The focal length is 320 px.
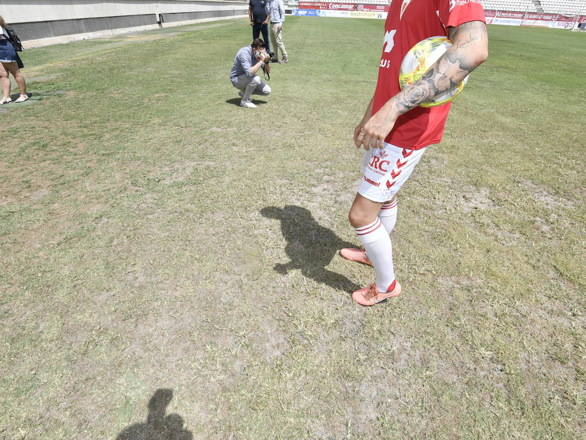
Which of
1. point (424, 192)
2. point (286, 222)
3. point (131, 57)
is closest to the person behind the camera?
point (286, 222)

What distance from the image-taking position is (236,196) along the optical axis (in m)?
3.81

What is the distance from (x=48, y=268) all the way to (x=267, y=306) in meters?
1.89

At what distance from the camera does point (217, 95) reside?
7.53 m

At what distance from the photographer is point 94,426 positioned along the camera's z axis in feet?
5.57

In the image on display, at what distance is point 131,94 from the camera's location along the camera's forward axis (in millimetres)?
7389

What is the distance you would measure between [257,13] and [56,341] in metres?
10.6

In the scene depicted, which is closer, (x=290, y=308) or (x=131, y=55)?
(x=290, y=308)

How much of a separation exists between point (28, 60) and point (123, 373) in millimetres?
13194

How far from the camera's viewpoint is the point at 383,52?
2.01 meters

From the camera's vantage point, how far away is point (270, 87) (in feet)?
27.8

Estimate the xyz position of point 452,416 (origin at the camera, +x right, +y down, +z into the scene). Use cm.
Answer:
(87, 108, 177)

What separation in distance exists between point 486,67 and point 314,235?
12.5 meters

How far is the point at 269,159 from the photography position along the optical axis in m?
4.71

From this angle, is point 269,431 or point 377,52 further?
point 377,52

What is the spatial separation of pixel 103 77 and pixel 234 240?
8233 mm

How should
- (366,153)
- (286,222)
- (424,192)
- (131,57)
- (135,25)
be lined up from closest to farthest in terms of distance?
(366,153)
(286,222)
(424,192)
(131,57)
(135,25)

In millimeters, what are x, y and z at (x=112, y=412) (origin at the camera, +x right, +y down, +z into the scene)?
(-981, 1045, 1762)

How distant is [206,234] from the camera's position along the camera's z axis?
318cm

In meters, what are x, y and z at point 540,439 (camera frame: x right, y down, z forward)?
(1.28, 1.13, 1.66)

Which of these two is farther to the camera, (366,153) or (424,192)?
(424,192)

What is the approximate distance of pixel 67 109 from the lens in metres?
6.34

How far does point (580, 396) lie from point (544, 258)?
4.70 feet
